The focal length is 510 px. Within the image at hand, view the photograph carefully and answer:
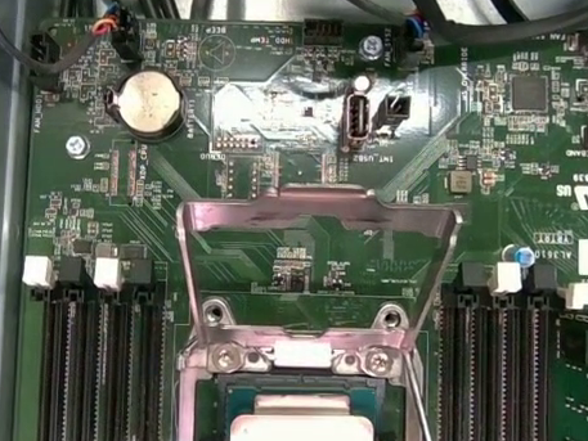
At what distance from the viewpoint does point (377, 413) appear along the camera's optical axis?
0.15 meters

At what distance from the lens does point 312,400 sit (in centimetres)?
15.1

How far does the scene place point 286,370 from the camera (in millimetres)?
154

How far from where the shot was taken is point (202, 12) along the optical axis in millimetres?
183

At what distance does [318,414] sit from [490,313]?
0.201ft

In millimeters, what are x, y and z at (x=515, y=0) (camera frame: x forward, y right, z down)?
(185, 79, -78)

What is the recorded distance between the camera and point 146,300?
0.488 ft

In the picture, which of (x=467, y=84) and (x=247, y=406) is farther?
(x=467, y=84)

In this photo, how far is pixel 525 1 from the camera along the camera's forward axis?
18.6 centimetres

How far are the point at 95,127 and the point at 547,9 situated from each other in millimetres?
163

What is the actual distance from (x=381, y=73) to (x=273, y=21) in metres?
0.04

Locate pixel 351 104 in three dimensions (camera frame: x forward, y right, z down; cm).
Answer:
(15.9, 1.8, -3.6)

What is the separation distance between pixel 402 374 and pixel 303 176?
0.228ft

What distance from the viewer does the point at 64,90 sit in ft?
0.54

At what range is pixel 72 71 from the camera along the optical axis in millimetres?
165

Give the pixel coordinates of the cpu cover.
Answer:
(317, 206)
